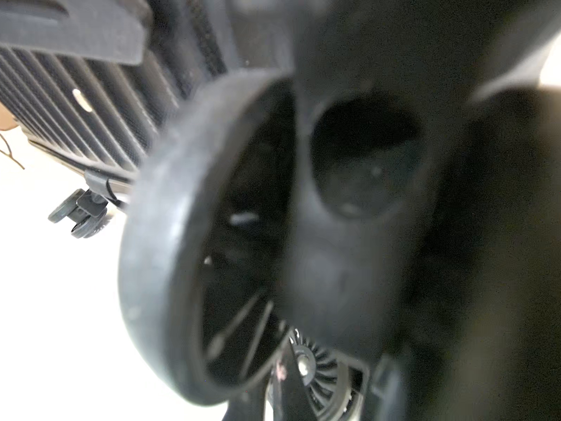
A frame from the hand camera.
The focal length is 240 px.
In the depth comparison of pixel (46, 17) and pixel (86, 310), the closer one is pixel (46, 17).
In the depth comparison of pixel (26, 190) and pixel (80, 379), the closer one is pixel (80, 379).
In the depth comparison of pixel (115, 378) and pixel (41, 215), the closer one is pixel (115, 378).
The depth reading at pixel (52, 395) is 19 centimetres.
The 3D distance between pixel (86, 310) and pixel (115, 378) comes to 9 centimetres.
